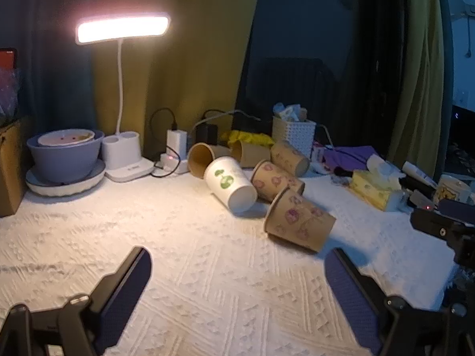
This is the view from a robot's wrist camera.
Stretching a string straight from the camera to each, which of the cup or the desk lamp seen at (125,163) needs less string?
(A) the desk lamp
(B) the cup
(B) the cup
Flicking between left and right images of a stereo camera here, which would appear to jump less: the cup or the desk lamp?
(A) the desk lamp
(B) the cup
(A) the desk lamp
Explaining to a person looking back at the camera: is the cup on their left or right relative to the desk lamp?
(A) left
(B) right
(A) left
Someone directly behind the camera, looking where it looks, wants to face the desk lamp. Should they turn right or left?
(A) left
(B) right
(A) left
